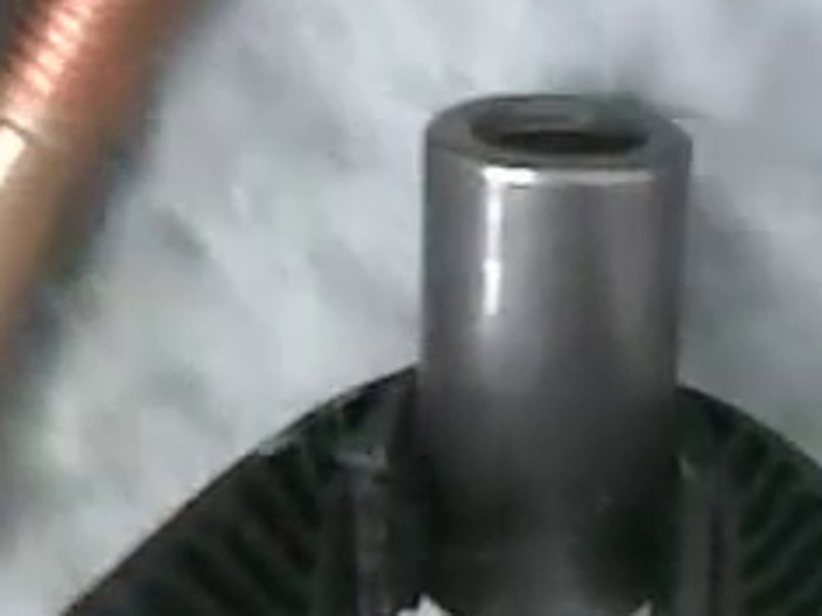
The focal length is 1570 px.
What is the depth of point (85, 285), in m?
0.126
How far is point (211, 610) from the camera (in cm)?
9.9
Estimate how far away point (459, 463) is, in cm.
11.3
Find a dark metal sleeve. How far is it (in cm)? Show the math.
Location: (557, 334)
Edges: (421, 359), (676, 367)
Size in pixels = √((676 - 421)² + (367 - 359)²) = 255 px
Actual size ≈ 1.8 cm
Distance = focal length · actual size / size in pixels = 1570 · 1.8 / 255 = 11.1 cm
